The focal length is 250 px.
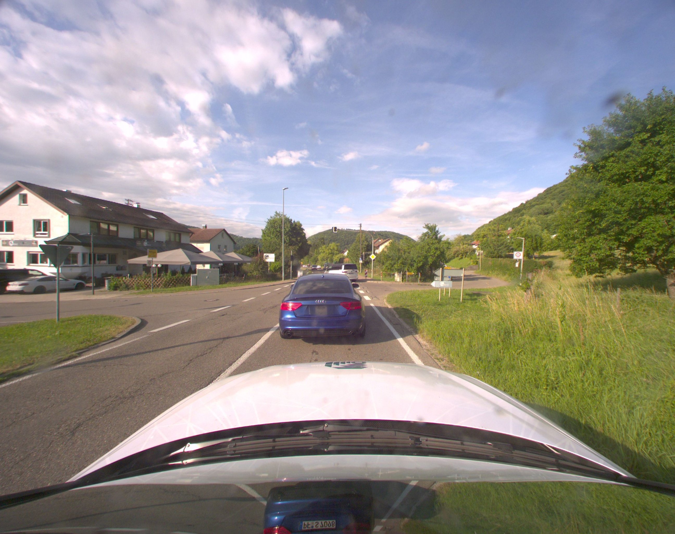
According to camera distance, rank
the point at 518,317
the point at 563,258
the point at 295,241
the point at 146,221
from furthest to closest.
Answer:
1. the point at 295,241
2. the point at 146,221
3. the point at 563,258
4. the point at 518,317

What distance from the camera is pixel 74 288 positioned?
22.8 metres

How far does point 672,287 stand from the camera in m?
11.2

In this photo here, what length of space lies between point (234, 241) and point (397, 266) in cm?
4204

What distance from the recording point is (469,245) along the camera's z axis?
78.6 m

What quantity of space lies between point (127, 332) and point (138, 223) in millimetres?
33023

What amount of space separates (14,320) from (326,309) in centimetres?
1365

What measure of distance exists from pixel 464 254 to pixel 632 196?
6353 centimetres

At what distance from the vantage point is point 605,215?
342 inches

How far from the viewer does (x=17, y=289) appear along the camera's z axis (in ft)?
63.8

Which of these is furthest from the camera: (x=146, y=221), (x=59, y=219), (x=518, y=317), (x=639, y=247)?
(x=146, y=221)

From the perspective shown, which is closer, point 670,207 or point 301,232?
point 670,207

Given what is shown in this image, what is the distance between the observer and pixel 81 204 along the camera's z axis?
27747 millimetres

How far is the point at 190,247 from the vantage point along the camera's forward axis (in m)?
39.6

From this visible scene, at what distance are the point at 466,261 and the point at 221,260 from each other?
53.3m

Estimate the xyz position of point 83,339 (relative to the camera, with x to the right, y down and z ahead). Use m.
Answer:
(-5.93, 1.66, 5.79)

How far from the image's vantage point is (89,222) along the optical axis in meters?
26.1

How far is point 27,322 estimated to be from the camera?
30.6ft

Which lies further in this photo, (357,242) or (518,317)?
(357,242)

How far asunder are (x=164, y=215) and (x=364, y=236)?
3593cm

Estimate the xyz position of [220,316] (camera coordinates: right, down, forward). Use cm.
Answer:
(-411, 170, 849)

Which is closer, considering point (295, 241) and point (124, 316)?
point (124, 316)

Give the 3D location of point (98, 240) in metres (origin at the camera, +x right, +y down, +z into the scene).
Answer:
(-25.49, -2.54, 26.44)
